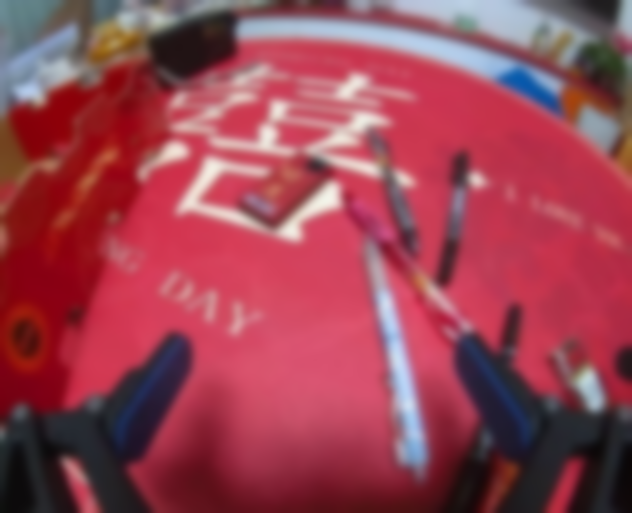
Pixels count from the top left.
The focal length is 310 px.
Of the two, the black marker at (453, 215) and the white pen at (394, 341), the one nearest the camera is the white pen.
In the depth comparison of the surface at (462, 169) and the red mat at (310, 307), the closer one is the red mat at (310, 307).
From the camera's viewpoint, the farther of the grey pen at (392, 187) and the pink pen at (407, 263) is the grey pen.
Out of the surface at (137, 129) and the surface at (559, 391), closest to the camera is the surface at (559, 391).
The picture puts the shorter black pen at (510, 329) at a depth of 14.2cm.
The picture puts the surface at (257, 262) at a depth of 17.9cm.
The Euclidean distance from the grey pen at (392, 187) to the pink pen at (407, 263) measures 6.1cm.
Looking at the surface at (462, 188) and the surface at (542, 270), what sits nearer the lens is the surface at (542, 270).
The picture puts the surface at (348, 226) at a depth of 19.5cm.
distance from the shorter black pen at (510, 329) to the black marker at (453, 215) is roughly 8.4cm
